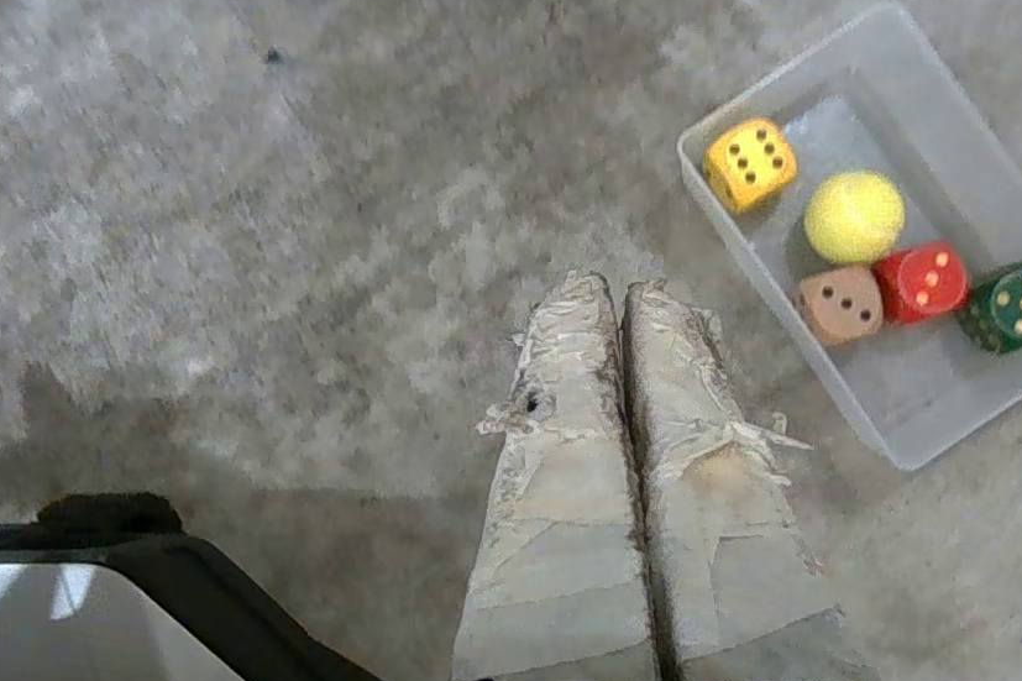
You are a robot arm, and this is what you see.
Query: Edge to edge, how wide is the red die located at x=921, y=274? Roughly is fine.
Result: Around 6 cm across.
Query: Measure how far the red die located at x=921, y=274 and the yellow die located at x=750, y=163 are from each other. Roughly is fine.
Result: Estimated: 14 cm.
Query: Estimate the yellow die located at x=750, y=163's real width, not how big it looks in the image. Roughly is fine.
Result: About 6 cm.
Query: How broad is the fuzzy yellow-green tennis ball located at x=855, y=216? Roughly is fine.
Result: Approximately 6 cm.
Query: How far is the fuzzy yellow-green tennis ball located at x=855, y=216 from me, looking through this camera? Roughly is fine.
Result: 53 cm.
